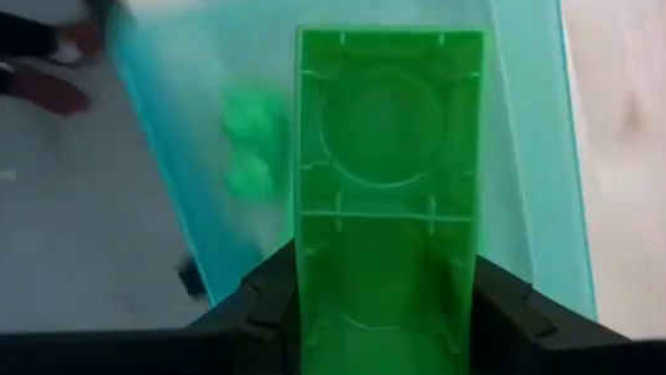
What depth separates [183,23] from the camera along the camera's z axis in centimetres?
24.0

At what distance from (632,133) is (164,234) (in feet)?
3.702

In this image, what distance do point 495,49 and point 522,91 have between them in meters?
0.028

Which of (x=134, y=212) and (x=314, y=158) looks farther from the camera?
(x=134, y=212)

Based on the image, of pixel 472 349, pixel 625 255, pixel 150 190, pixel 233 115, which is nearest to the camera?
pixel 472 349

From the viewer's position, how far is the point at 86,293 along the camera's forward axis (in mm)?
1214

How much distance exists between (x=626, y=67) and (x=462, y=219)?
0.212m

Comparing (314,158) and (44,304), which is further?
(44,304)

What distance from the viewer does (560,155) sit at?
0.769 ft

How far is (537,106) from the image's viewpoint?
0.748 ft

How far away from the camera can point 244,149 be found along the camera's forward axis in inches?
8.69

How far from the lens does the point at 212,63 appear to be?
244 millimetres

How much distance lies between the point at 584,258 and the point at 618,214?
3.3 centimetres

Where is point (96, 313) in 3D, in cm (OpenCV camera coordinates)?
(-70.6, 37.6, 123.4)

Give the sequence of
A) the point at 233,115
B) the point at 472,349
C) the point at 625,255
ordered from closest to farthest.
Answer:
the point at 472,349 < the point at 233,115 < the point at 625,255

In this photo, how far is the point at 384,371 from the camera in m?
0.077

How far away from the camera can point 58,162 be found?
110.7 cm

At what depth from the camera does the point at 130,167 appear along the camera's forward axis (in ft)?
3.590

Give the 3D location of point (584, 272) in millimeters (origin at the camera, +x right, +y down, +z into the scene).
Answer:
(158, 53, 252)

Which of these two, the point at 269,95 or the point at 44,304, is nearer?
the point at 269,95

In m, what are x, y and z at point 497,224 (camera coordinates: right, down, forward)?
(0.101, 0.022, 0.249)

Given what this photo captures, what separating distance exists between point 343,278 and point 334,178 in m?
0.019

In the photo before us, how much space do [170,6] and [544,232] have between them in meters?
0.262
